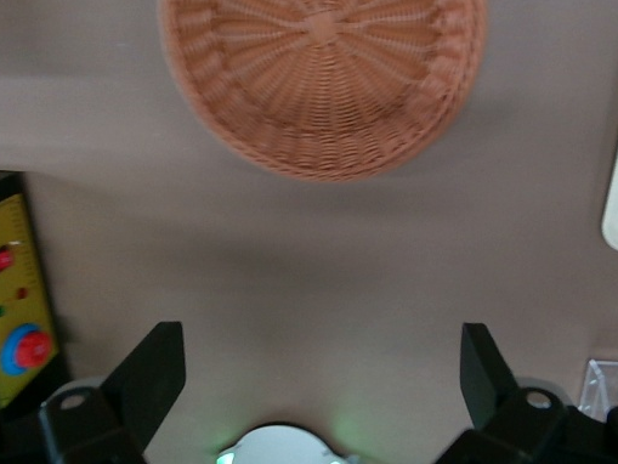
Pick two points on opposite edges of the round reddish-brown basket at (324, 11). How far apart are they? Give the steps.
Physical span ≈ 29.1 cm
Opposite edges: (164, 30), (485, 30)
Span in pixels = 485 - 164 = 321 px
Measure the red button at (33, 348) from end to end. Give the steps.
Physical span ≈ 4.2 cm
Opposite edges: (33, 332), (33, 367)
Span in pixels = 367 - 332 = 35 px
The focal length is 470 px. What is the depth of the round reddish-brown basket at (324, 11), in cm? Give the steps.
Depth = focal length · physical span / span in pixels = 470 · 29.1 / 321 = 42.6 cm
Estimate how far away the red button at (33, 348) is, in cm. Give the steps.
Depth = focal length · physical span / span in pixels = 470 · 4.2 / 35 = 56.4 cm
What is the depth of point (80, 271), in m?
0.59
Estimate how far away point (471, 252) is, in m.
0.55
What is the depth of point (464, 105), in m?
0.49
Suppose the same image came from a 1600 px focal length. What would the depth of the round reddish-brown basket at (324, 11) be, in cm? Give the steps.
Depth = focal length · physical span / span in pixels = 1600 · 29.1 / 321 = 145.0 cm
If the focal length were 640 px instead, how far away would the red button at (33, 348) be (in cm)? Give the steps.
Depth = focal length · physical span / span in pixels = 640 · 4.2 / 35 = 76.8 cm
